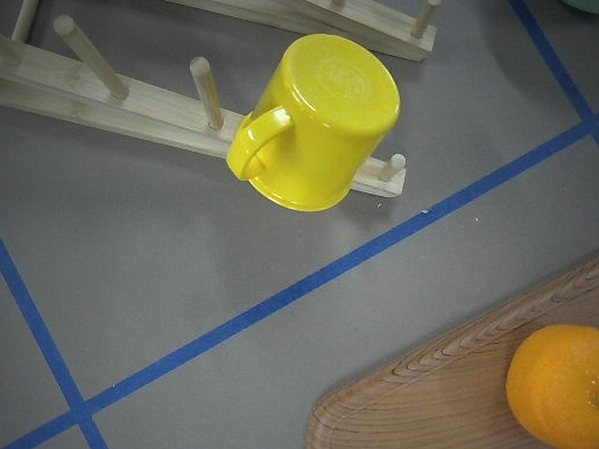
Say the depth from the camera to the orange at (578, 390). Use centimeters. approximately 29.7 cm
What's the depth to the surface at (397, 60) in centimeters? approximately 38.9 cm
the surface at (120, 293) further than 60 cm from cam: nope
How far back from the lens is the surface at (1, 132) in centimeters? approximately 36.5 cm
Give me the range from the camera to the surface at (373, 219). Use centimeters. approximately 37.2 cm
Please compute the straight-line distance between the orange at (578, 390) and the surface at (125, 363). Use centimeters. approximately 27.1 cm
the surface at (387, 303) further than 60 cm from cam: nope
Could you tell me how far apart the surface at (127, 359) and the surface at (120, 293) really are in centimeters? approximately 4.4 cm
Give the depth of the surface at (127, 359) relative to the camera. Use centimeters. approximately 34.9 cm
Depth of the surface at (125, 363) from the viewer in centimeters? approximately 34.9 cm
